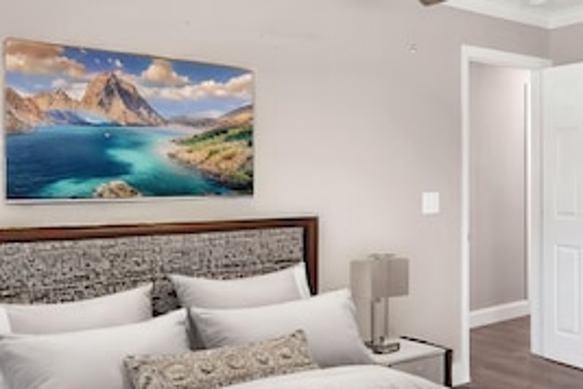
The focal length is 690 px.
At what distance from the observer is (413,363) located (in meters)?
3.55

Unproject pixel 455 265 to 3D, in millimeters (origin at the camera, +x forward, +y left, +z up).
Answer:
(4388, -1071, -467)

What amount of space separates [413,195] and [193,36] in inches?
63.1

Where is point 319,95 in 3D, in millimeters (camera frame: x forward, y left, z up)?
(3871, -171, 553)

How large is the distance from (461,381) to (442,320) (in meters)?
0.45

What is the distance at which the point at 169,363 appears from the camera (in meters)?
2.66

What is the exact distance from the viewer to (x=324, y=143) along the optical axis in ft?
12.8

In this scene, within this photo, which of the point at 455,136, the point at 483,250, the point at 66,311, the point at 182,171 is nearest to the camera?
the point at 66,311

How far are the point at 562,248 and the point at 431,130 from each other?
1.41 m

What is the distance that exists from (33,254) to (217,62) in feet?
3.98

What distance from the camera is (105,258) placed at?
3.21 metres

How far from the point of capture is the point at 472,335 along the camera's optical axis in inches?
228

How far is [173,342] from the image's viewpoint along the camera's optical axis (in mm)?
2822

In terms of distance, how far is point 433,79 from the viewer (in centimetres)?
427

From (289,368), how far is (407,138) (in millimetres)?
1897

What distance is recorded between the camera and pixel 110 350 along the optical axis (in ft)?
8.82

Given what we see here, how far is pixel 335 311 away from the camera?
123 inches

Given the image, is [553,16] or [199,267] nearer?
[199,267]

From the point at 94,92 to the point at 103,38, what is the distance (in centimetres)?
25

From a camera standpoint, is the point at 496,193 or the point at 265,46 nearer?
the point at 265,46

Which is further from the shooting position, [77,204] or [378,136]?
[378,136]

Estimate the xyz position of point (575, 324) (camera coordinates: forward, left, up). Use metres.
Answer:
(4.64, -2.03, -0.94)

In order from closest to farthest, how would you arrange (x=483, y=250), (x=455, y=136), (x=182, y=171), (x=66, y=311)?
(x=66, y=311), (x=182, y=171), (x=455, y=136), (x=483, y=250)
